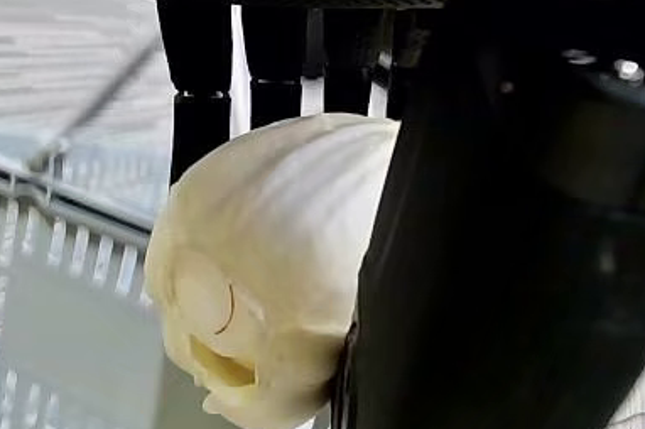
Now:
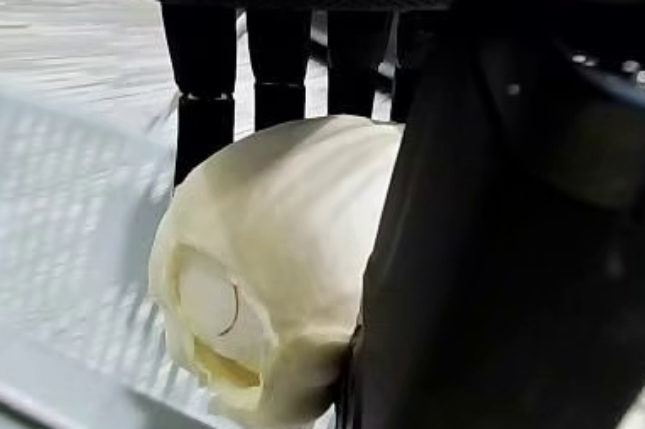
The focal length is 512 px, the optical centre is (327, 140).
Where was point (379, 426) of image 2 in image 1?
on the gripper
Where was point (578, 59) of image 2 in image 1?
on the gripper
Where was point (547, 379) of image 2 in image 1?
on the gripper
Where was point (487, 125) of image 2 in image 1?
on the gripper
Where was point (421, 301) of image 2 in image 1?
on the gripper
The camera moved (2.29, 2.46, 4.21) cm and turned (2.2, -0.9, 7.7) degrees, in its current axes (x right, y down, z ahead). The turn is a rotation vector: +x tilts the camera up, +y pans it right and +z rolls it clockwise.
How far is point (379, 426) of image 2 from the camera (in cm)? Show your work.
In image 1: it moves with the camera, so can't triangulate
Depth by eye ≈ 7.3 cm
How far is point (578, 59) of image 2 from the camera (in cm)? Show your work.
In image 1: it moves with the camera, so can't triangulate
Depth by eye ≈ 4.6 cm
